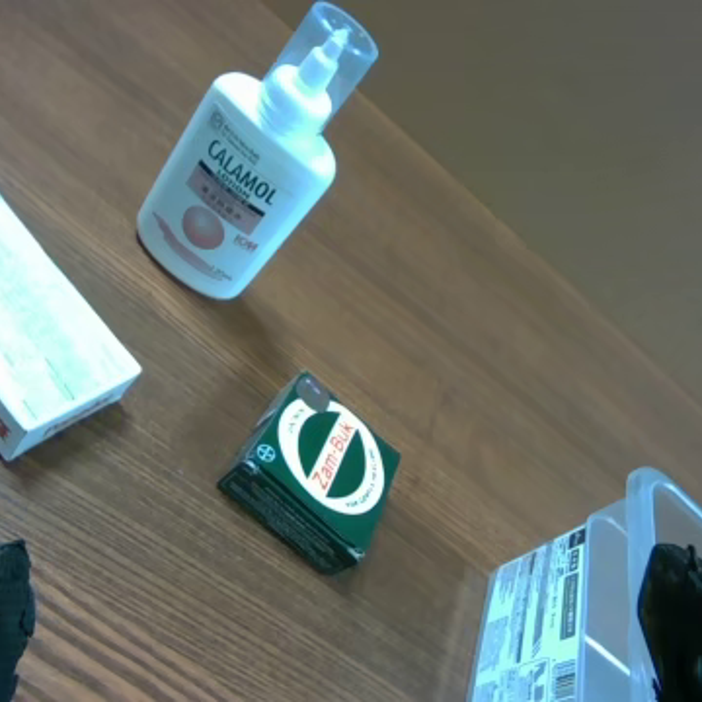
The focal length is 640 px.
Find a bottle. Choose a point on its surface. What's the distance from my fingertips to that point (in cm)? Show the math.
Where the fingertips would meet: at (334, 576), depth ~ 9.5 cm
Bottle: at (246, 176), depth ~ 26.0 cm
Ahead = object depth - fingertip depth = 26.0 - 9.5 = 16.5 cm
Right of the fingertips ~ -3.8 cm
Down from the fingertips ~ -10.6 cm
Straight-line distance = sqrt(ahead**2 + right**2 + down**2) = sqrt(16.5**2 + (-3.8)**2 + (-10.6)**2) = 20.0 cm
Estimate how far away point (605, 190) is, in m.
0.570
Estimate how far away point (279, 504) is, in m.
0.247
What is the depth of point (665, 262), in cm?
59.2
